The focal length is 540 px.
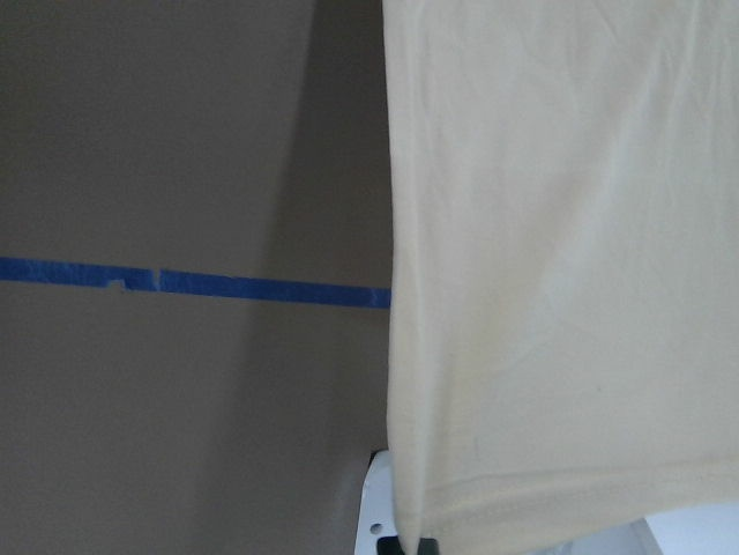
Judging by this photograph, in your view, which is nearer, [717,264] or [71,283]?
[71,283]

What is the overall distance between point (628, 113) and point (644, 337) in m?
0.112

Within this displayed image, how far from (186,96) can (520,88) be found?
14.3cm

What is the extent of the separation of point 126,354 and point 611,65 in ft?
0.837

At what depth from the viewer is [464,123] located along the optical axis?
9.18 inches

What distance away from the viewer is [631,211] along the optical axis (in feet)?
0.868

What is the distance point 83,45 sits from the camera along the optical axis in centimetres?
20.4

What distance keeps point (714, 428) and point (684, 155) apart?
146mm

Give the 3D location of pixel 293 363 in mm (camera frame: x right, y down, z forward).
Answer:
(-36, 39, 252)

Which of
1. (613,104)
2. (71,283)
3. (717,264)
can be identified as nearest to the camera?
(71,283)

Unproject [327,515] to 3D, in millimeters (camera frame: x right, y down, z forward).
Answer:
(-22, 120, 275)

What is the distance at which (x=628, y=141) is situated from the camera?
0.840 feet

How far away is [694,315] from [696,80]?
11.8 centimetres

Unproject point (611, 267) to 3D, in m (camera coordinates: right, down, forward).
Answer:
(0.119, -0.006, 0.266)

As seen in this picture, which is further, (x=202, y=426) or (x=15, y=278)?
(x=202, y=426)

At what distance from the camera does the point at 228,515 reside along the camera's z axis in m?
0.266

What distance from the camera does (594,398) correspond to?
0.868 ft

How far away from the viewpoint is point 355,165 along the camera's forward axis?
0.758 ft

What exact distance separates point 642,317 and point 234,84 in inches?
8.86

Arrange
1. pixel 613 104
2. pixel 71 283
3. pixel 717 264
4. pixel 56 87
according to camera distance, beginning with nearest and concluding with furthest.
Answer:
pixel 56 87 → pixel 71 283 → pixel 613 104 → pixel 717 264

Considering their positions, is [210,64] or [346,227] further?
[346,227]

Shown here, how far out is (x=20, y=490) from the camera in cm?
24.5

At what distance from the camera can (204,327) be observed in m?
0.241
